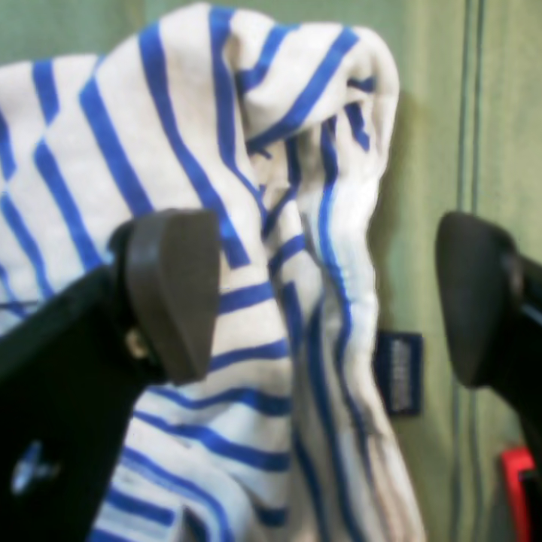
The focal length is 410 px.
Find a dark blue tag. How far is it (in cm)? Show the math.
Pixel: (397, 373)
Edge pixels: (398, 332), (398, 415)
Apparent size = 415 - 332 = 83 px
Actual size ≈ 3.1 cm
Depth = focal length × actual size / apparent size = 410 × 3.1 / 83 = 15.3 cm
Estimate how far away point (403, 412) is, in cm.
15.6
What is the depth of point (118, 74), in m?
0.110
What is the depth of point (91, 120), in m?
0.110
